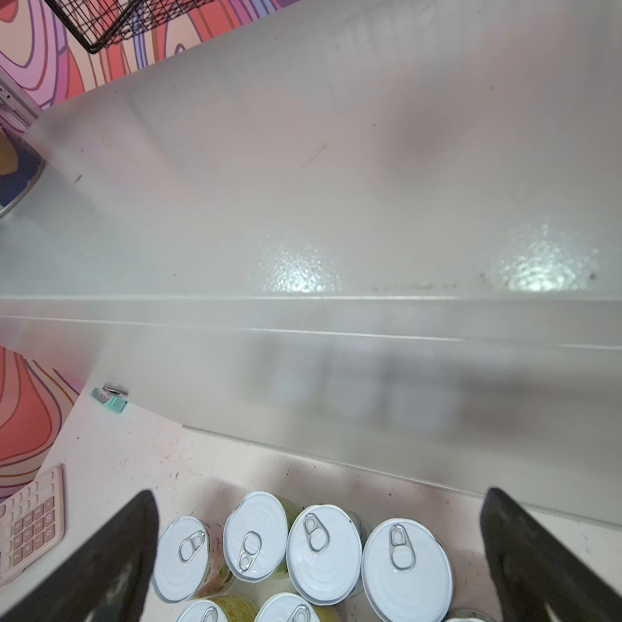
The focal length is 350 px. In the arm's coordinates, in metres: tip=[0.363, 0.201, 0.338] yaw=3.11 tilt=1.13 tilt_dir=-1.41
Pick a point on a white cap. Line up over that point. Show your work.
White cap: pixel (408, 579)
Spot straight below the gripper: (428, 556)
Offset right in the picture ~ -0.019 m
Offset up in the picture ~ -0.015 m
Picture right, in the arm's axes = (cos(yaw), sin(yaw)) = (cos(3.11), sin(3.11)) = (-1.000, 0.032)
Picture up, in the arm's axes = (-sin(yaw), cos(yaw)) = (-0.032, -1.000)
Move = offset right * picture right + offset up * picture up = -0.019 * (-1.000, 0.032) + (-0.015) * (-0.032, -1.000) = (0.019, 0.014) m
Goal = tip + move = (0.363, 0.201) + (0.019, 0.014) = (0.382, 0.215) m
Distance to move = sqrt(0.019**2 + 0.014**2) = 0.024 m
Lined up before the move (within 0.02 m)? 0.024 >= 0.02, so no
